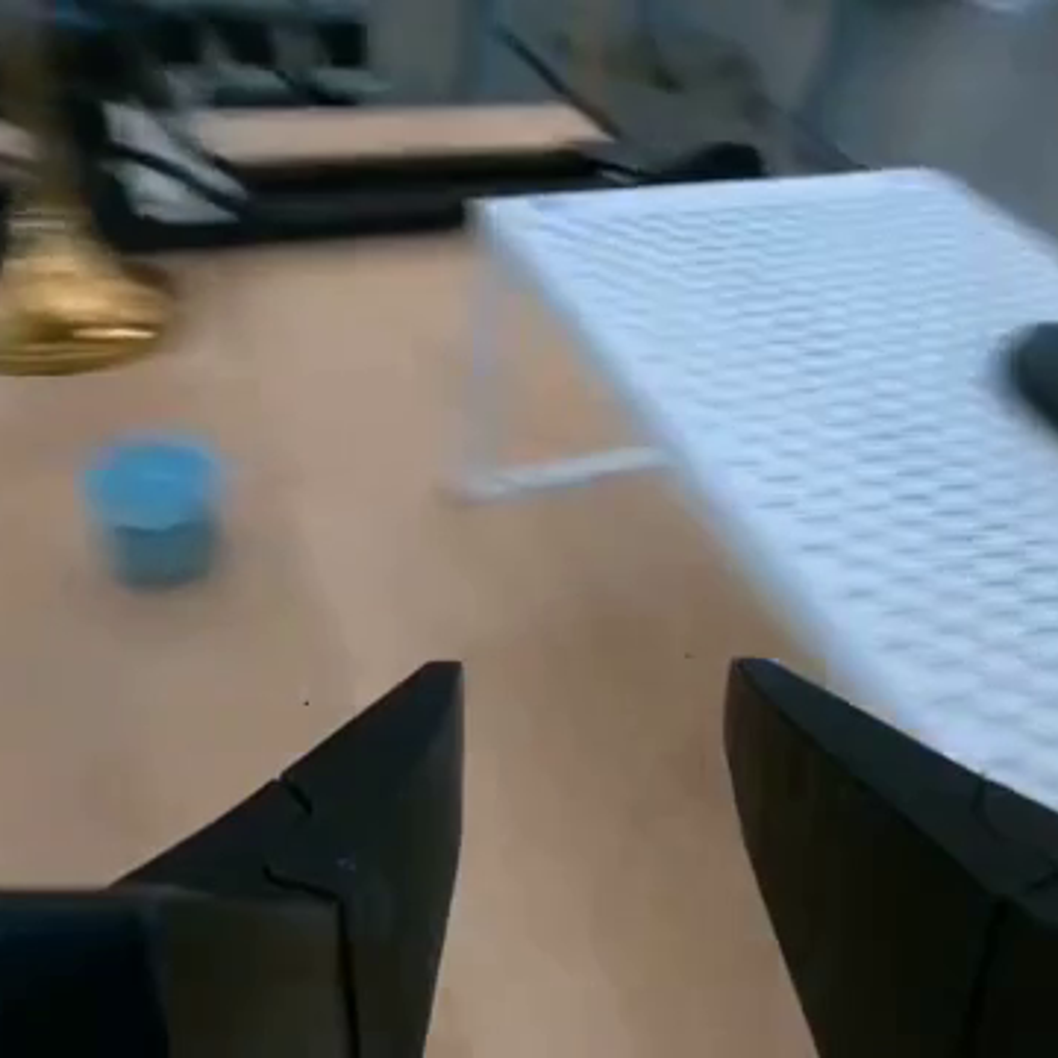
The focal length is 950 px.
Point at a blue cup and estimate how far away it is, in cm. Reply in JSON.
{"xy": [154, 480], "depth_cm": 35.9}
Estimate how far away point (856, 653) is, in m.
0.213
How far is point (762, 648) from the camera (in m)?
0.389
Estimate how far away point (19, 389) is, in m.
0.438
